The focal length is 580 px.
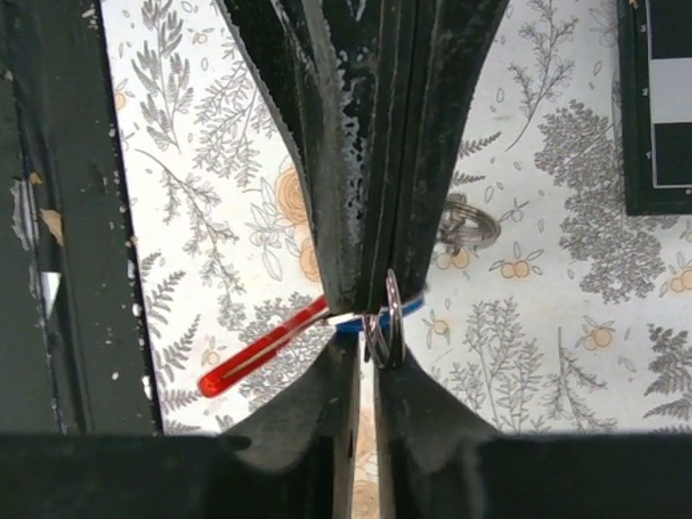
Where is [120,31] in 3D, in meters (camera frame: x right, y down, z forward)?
(-0.144, -0.146, 0.373)

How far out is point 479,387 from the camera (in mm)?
334

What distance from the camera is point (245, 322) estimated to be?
1.160 ft

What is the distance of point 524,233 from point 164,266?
0.723 feet

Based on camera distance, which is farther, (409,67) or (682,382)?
(682,382)

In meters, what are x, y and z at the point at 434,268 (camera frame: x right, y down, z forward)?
(0.053, 0.005, 0.342)

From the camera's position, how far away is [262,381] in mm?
350

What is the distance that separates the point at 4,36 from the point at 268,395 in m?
0.389

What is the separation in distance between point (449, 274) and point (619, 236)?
0.332 ft

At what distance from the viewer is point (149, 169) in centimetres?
36.6

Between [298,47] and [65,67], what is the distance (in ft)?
1.099

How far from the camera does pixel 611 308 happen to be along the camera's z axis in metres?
0.327

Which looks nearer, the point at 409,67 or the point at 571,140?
the point at 409,67

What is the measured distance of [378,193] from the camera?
89 millimetres

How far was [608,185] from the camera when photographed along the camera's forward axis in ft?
1.083

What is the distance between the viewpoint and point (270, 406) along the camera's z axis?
91mm

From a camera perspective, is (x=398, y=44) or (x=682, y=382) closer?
(x=398, y=44)

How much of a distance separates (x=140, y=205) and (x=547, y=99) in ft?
0.844

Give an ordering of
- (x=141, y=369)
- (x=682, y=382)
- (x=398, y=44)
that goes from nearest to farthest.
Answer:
(x=398, y=44) < (x=682, y=382) < (x=141, y=369)

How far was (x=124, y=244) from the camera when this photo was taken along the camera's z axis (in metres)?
0.365

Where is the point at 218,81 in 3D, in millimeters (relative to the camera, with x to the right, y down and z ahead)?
(-79, -111, 363)

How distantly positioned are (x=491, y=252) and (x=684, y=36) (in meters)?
0.159

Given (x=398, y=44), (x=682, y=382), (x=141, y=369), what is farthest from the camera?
(x=141, y=369)
